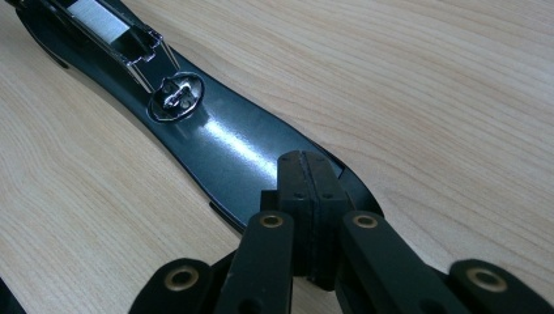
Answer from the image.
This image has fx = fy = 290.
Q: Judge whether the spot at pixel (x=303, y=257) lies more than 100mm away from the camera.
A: no
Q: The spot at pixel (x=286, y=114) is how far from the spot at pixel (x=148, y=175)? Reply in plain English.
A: The estimated distance from the spot at pixel (x=286, y=114) to the spot at pixel (x=148, y=175) is 75mm.
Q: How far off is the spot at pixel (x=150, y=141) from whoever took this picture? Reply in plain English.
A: The estimated depth of the spot at pixel (x=150, y=141) from the camera is 147mm.
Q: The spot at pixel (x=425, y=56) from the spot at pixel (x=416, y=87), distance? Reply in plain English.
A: Taking depth into account, the spot at pixel (x=425, y=56) and the spot at pixel (x=416, y=87) are 21mm apart.
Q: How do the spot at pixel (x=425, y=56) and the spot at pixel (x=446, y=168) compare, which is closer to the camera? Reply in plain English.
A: The spot at pixel (x=425, y=56) and the spot at pixel (x=446, y=168) differ in depth, and the closer of them is the spot at pixel (x=446, y=168).
